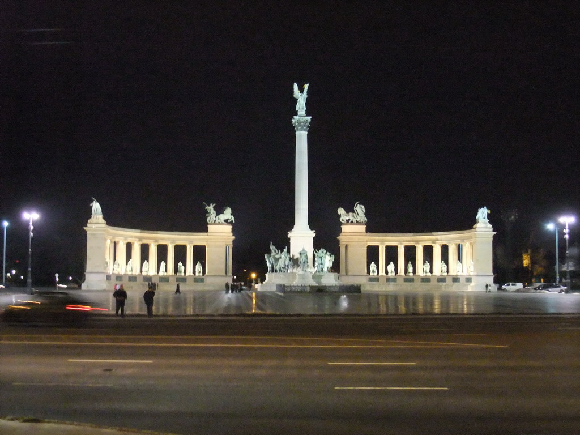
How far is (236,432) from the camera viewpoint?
361 inches

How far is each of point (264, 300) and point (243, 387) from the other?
3627cm

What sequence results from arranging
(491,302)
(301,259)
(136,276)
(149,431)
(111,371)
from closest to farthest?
(149,431), (111,371), (491,302), (301,259), (136,276)

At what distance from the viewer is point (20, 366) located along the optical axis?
1469 centimetres

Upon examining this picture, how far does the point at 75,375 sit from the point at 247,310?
2267 cm

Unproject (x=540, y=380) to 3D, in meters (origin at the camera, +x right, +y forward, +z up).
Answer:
(5.12, 13.13, -3.34)

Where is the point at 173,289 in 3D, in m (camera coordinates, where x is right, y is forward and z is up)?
(-14.52, 79.81, -8.97)

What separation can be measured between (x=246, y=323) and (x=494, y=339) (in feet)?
36.3

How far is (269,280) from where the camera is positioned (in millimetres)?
71562

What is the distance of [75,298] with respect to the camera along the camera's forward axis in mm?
26281

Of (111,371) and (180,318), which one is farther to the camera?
(180,318)

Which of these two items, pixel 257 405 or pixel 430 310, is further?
pixel 430 310

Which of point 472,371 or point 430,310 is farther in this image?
point 430,310

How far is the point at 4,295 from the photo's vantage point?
54875 mm

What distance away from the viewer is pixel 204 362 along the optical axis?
1554 cm

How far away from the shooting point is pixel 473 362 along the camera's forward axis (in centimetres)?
1559

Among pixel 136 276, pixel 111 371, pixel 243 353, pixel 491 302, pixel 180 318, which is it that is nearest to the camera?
pixel 111 371

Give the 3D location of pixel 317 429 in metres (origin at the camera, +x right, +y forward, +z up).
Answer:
(0.40, 9.33, -3.08)

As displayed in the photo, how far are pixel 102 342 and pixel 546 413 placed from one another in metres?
13.3

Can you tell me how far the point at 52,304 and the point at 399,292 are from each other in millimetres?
52493

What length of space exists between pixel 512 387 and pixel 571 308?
29487 millimetres

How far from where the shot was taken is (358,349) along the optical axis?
1812 cm

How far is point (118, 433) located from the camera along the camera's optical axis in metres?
8.23
